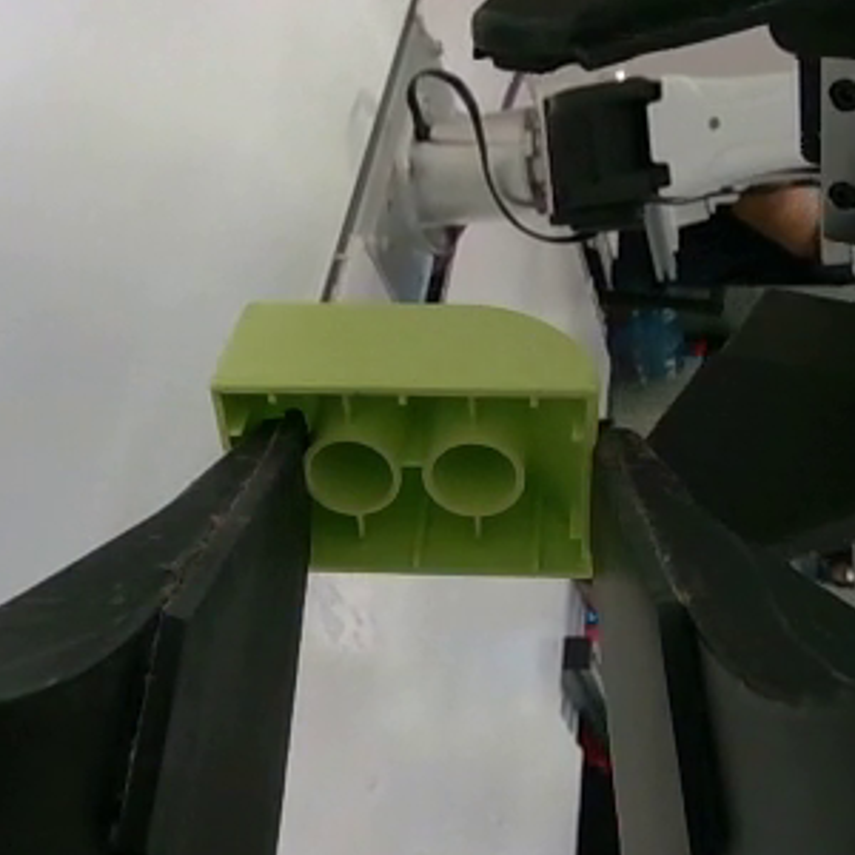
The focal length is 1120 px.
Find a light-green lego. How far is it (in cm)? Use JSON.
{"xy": [448, 411], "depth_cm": 14.1}
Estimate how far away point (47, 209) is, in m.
0.356
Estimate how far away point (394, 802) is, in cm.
57.1
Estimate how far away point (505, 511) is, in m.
0.148
